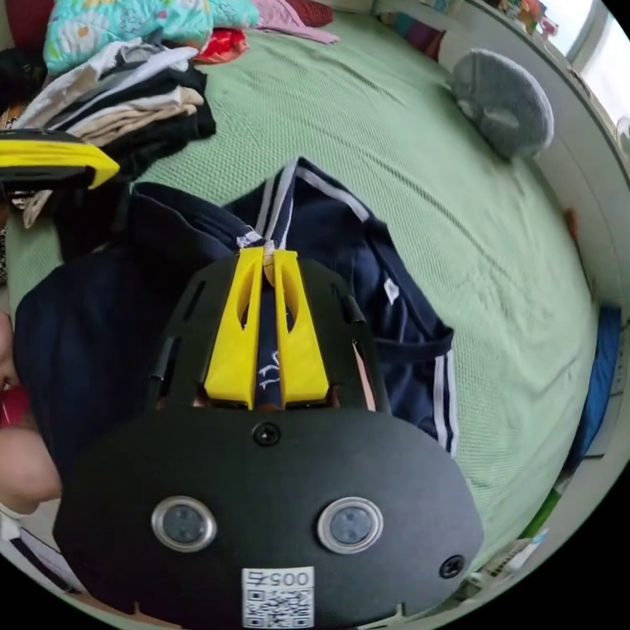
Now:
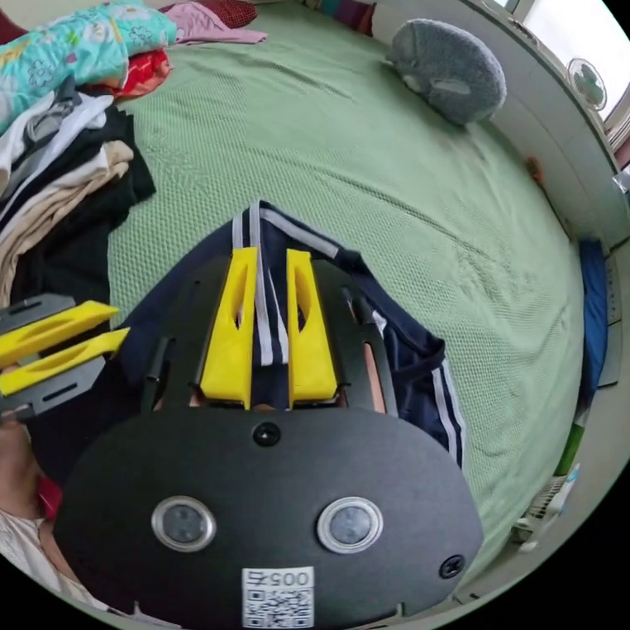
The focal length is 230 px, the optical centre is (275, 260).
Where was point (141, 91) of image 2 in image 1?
[217, 59]
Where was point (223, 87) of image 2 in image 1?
[291, 71]
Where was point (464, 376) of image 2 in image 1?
[466, 381]
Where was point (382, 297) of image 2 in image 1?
[400, 269]
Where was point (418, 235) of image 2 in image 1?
[445, 232]
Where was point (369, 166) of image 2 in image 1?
[410, 163]
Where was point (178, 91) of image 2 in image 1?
[250, 66]
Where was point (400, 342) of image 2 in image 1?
[409, 317]
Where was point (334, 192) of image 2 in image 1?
[373, 172]
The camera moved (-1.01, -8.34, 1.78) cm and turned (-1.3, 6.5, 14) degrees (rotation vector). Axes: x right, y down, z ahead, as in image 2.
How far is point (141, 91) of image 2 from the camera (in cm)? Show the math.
In image 1: (217, 59)
Lens distortion: too large to triangulate
Depth by eye ~ 43.4 cm
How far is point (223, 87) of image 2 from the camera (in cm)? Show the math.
In image 1: (291, 71)
Lens distortion: too large to triangulate
Depth by eye ~ 46.8 cm
